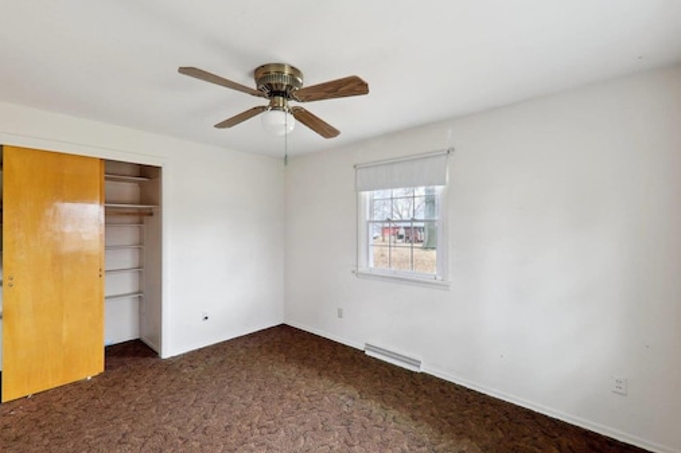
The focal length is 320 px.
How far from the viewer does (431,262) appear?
334 centimetres

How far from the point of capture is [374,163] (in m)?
3.65

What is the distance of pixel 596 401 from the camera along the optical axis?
243 centimetres

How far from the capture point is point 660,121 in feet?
7.27

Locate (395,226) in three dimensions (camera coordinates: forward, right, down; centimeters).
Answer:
(363, 59, 0)

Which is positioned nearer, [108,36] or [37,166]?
[108,36]

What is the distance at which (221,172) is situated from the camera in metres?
3.99

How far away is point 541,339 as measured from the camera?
2636 mm

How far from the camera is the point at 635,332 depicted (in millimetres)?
2288

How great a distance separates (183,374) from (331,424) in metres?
1.64

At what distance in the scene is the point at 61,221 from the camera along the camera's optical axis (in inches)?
109

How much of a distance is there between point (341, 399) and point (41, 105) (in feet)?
11.6

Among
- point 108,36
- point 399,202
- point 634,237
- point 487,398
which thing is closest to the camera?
point 108,36

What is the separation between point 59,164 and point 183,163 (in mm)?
1142

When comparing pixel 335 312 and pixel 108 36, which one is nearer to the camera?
pixel 108 36

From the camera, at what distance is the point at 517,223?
9.08 feet

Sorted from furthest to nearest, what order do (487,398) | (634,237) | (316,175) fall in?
(316,175), (487,398), (634,237)

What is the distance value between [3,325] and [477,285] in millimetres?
4063

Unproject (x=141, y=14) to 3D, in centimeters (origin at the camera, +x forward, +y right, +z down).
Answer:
(144, -95, -101)

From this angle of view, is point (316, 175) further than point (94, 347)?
Yes

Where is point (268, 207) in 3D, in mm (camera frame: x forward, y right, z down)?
(4578, -1064, -276)

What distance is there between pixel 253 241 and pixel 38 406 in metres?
2.63

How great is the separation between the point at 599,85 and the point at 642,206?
0.89 m
